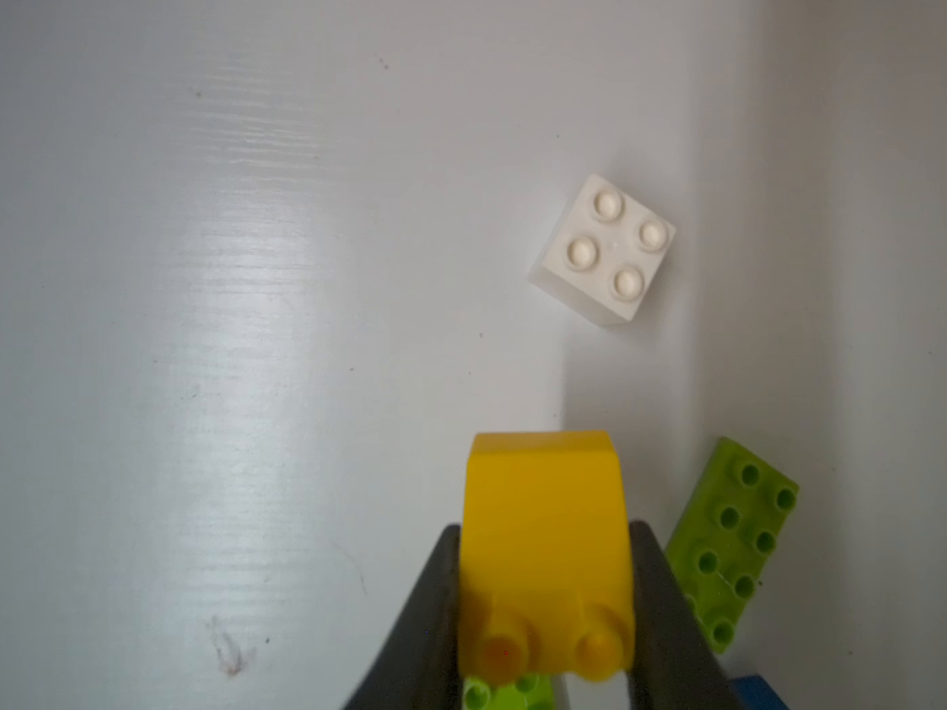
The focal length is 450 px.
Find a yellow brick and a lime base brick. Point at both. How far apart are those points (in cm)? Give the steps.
Yellow brick: at (546, 565), depth ≈ 8.1 cm
Lime base brick: at (721, 545), depth ≈ 15.8 cm
Difference across the image ≈ 7.2 cm
Depth difference = 15.8 - 8.1 = 7.7 cm
Straight-line distance = √(difference across the image² + depth difference²) = √(7.2² + 7.7²) = 10.5 cm
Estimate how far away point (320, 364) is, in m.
0.150
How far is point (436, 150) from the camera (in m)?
0.161
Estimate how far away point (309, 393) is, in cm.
14.9
